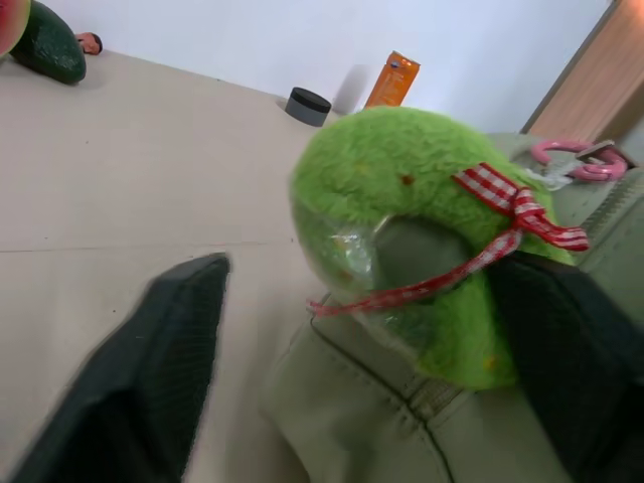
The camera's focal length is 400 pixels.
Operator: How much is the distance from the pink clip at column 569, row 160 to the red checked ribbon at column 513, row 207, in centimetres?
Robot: About 4 cm, straight-line.
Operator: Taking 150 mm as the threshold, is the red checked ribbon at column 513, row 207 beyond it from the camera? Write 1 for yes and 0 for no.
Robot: 0
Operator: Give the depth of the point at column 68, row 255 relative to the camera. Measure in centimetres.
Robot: Roughly 19 cm from the viewpoint.
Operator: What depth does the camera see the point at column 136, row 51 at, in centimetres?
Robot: Around 48 cm.
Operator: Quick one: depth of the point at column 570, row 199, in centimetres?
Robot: Depth: 11 cm.
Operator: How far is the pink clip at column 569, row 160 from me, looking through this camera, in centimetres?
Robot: It's about 11 cm away.
